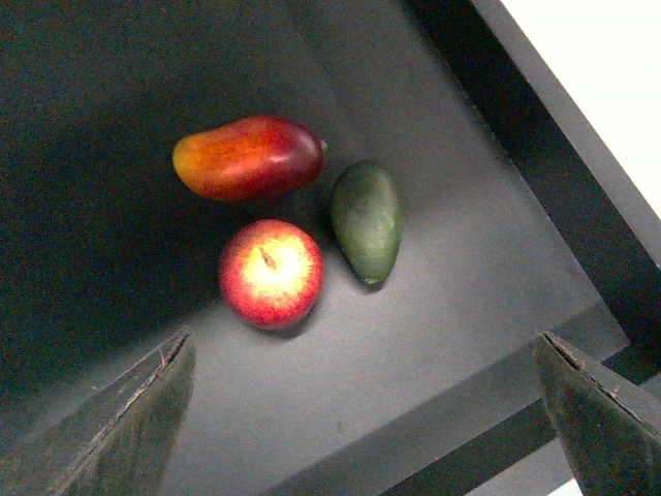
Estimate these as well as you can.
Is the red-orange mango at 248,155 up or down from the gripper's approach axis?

down

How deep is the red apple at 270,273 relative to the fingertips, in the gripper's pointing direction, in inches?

~6.0 inches

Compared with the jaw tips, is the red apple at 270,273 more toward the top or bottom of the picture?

top

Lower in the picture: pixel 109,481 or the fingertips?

pixel 109,481

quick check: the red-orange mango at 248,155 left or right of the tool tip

left

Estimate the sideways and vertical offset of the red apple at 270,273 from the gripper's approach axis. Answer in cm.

left 4.9 centimetres, then down 7.9 centimetres

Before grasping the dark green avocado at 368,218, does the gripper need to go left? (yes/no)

no

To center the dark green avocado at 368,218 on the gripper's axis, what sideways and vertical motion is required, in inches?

right 0.8 inches, then down 2.7 inches

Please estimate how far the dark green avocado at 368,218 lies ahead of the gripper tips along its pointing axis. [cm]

~21.9 centimetres

